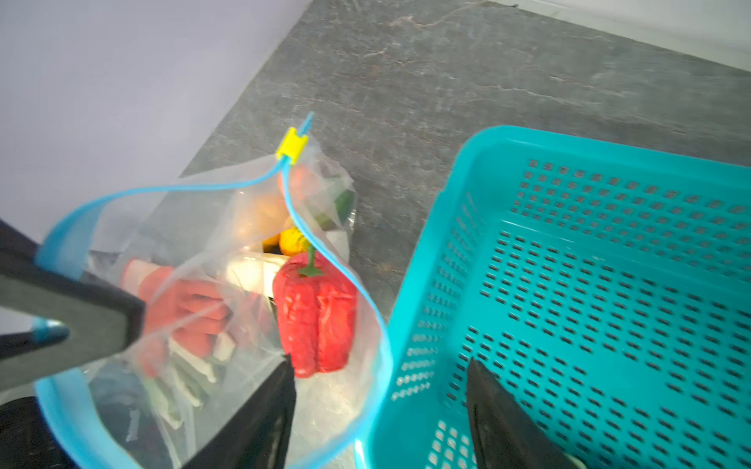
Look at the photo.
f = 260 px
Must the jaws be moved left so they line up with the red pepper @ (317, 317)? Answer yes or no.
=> yes
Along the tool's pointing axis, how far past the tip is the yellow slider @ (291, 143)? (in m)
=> approx. 0.057 m
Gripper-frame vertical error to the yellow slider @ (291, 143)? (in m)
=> 0.066 m up
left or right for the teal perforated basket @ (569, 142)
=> right
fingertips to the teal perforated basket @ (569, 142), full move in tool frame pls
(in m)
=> 0.137 m to the right, 0.053 m up, 0.129 m forward
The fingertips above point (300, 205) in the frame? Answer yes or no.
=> no
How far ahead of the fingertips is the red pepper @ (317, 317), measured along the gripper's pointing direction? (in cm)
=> approx. 7.7 cm
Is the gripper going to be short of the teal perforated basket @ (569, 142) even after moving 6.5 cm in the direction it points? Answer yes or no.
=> yes
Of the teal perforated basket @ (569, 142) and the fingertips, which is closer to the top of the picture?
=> the teal perforated basket @ (569, 142)
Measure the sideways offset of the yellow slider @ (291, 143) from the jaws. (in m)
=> 0.037 m to the left
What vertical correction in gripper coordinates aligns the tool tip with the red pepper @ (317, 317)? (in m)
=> 0.049 m down
